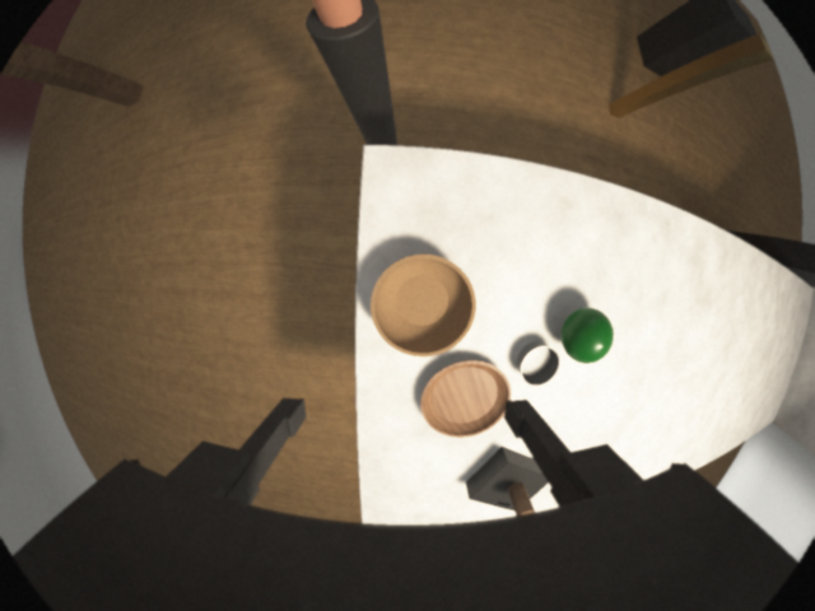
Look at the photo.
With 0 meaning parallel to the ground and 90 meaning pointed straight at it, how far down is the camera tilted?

76 deg

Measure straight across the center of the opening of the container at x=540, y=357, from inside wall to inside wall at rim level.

50 mm

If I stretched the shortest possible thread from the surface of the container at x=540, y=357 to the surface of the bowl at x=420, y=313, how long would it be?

82 mm

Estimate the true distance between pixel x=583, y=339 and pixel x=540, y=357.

74 mm

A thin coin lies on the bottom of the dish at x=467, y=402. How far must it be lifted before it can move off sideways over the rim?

13 mm

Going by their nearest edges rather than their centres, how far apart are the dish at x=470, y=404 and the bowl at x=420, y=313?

28 mm

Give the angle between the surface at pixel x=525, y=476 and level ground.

4 deg

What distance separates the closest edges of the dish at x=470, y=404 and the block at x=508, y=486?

57 mm

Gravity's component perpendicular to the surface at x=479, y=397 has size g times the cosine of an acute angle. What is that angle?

0 deg

